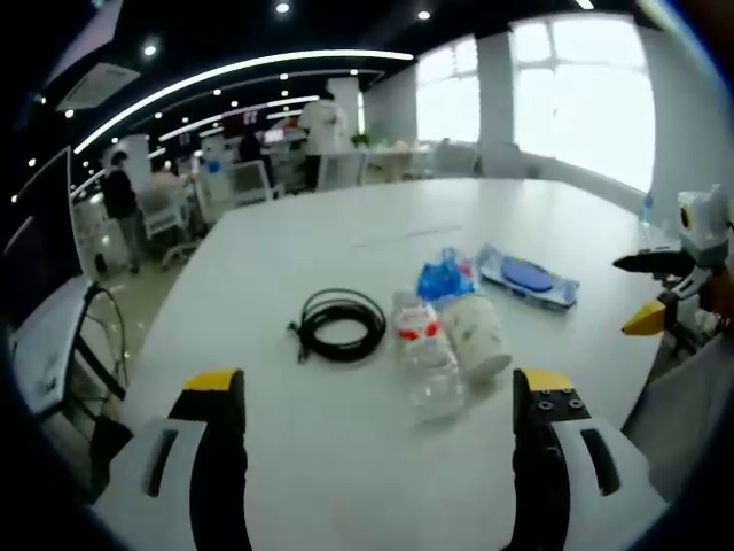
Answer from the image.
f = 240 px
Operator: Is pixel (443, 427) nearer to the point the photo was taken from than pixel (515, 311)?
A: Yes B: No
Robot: A
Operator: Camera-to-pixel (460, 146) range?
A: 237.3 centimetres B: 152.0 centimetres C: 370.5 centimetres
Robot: A
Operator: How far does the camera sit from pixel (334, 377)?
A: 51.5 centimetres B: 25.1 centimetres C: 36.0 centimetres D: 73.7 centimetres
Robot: B
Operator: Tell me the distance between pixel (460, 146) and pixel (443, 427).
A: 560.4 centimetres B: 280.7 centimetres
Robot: B
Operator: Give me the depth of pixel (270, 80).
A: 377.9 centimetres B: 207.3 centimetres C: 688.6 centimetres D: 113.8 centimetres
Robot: A
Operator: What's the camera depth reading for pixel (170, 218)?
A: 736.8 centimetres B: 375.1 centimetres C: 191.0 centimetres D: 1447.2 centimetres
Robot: C
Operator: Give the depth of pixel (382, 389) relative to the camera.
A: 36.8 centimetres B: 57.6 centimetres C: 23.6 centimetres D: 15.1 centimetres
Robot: C
